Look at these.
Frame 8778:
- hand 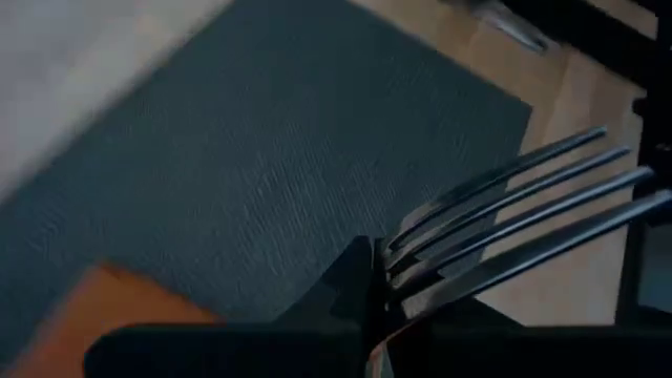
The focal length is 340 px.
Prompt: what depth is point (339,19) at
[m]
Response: 0.389m.

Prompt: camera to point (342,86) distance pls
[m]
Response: 0.353m.

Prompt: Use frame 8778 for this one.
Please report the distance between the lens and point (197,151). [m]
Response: 0.291m.

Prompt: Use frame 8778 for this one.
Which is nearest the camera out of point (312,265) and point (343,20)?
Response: Point (312,265).

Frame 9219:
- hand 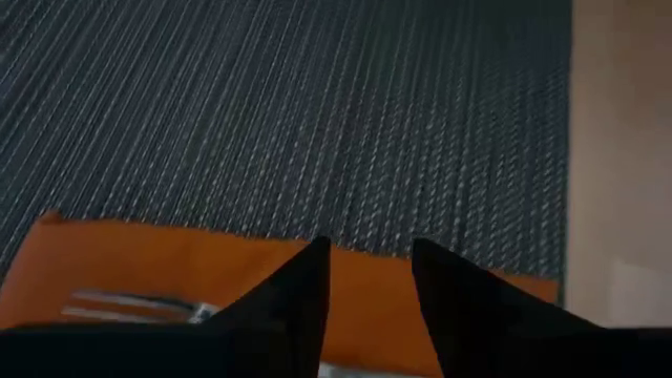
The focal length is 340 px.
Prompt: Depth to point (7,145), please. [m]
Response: 0.172m.

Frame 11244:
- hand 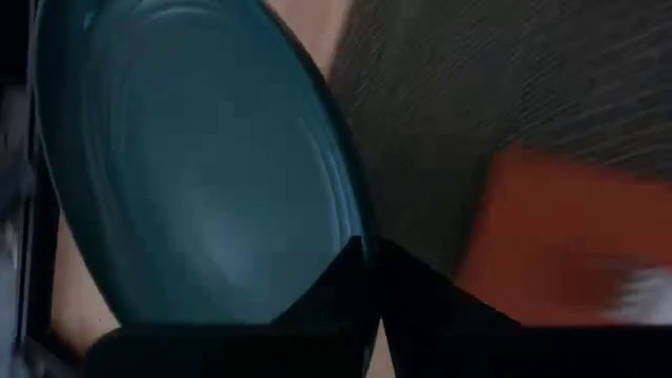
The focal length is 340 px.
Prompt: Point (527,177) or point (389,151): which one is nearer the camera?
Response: Point (527,177).

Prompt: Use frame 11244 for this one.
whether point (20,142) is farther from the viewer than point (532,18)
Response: Yep.

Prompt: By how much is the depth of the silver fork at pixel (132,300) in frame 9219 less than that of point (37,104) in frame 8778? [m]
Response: 0.113m.

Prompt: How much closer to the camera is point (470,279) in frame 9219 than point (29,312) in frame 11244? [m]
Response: 0.244m.

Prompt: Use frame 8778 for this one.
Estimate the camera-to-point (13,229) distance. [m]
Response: 0.233m.

